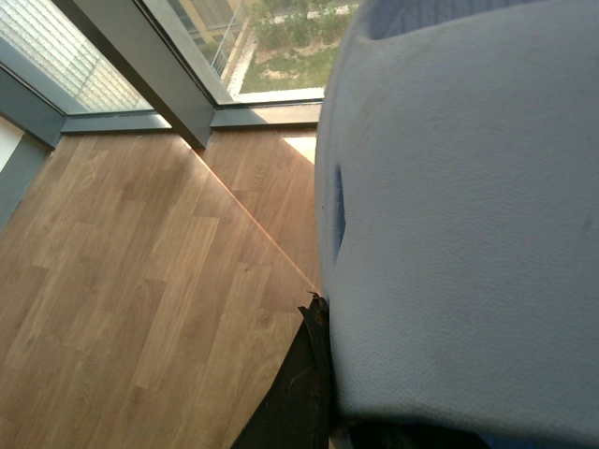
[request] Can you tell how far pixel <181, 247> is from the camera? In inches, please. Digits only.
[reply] 42.1
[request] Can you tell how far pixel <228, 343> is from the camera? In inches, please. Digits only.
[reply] 34.7
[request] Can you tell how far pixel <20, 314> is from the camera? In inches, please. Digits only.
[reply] 45.8
